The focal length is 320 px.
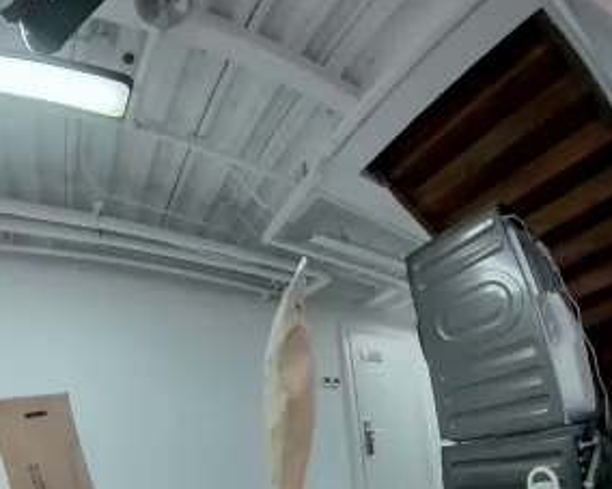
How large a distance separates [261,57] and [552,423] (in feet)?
5.885

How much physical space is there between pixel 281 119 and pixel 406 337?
2.737 meters

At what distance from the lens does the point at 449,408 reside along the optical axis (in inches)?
42.77

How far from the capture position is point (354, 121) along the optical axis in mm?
1722

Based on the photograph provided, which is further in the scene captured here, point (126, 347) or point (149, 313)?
point (149, 313)

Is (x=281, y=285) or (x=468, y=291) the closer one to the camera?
(x=468, y=291)

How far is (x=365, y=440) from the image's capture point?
8.290ft

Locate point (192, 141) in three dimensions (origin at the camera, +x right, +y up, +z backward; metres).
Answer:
(-0.585, 0.569, -1.728)

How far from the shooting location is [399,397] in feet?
9.975

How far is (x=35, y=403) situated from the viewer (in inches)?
5.20

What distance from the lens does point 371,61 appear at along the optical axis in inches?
68.51

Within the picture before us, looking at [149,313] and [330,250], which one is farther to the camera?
[330,250]

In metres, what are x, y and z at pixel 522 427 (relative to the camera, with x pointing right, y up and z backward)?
(0.732, -0.545, -0.848)

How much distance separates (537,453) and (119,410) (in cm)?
219.6

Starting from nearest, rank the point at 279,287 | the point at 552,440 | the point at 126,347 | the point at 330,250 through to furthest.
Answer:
the point at 552,440 → the point at 126,347 → the point at 330,250 → the point at 279,287

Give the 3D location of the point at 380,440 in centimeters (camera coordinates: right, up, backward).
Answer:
(73.8, -178.1, -262.2)

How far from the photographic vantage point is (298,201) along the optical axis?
6.603 ft

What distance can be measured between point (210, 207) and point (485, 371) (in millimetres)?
2053

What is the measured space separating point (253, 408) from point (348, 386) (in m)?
0.982

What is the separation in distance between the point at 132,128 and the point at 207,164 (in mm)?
595

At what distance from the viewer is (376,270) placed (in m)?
2.814

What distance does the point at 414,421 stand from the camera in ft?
9.801

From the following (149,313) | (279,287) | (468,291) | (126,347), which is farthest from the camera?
(279,287)
